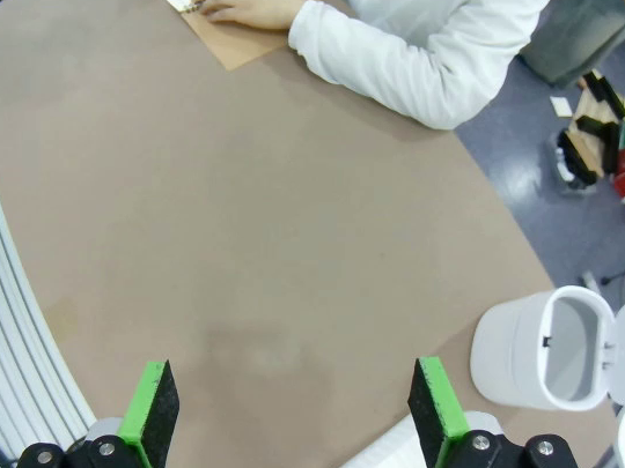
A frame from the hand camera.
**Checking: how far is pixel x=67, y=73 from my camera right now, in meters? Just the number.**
0.506

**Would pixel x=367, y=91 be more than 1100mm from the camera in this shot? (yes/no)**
No

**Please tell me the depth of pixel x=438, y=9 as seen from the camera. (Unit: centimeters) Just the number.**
54.4

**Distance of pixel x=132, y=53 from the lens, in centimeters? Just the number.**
53.2

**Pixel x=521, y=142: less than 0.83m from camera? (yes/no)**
No

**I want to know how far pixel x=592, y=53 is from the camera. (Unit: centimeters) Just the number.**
158.4

